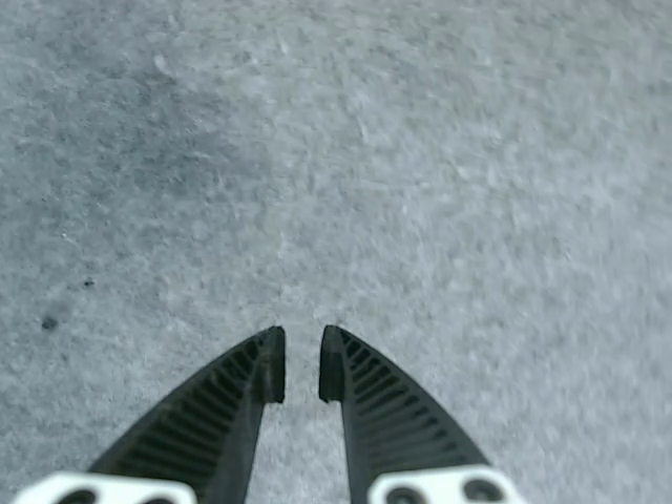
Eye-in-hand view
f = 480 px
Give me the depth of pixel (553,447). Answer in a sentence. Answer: In this image, the depth of pixel (553,447) is roughly 22.4 centimeters.
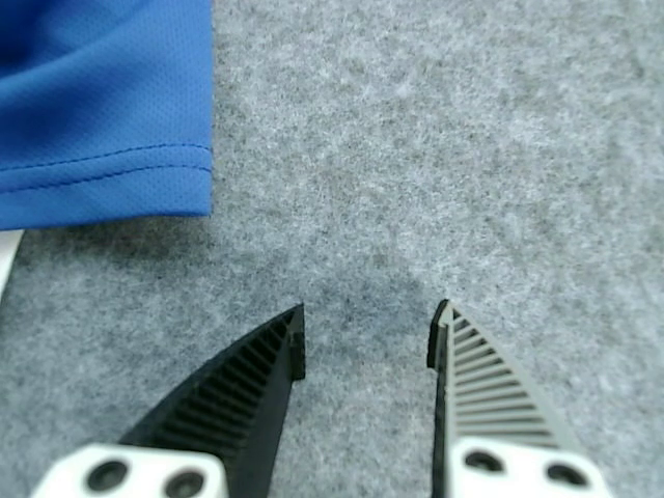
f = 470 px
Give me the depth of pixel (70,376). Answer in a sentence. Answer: In this image, the depth of pixel (70,376) is roughly 13.7 centimeters.
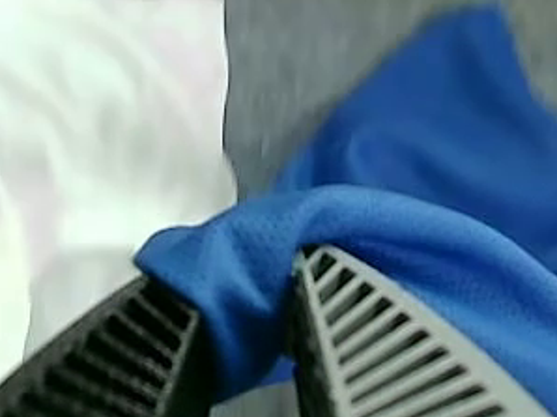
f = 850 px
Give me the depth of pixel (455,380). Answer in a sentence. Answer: In this image, the depth of pixel (455,380) is roughly 9.6 centimeters.
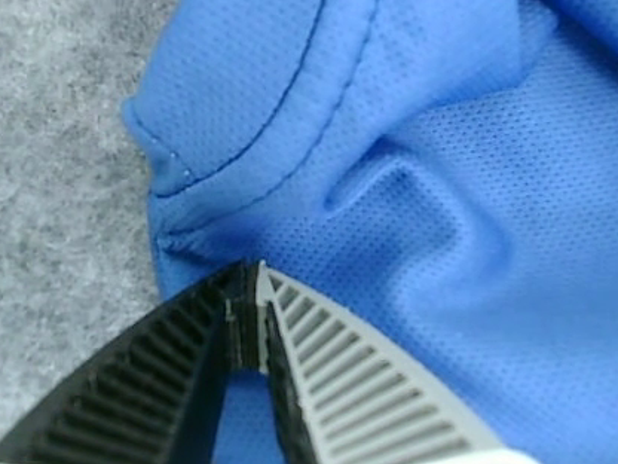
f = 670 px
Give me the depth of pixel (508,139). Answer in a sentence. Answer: In this image, the depth of pixel (508,139) is roughly 13.5 centimeters.
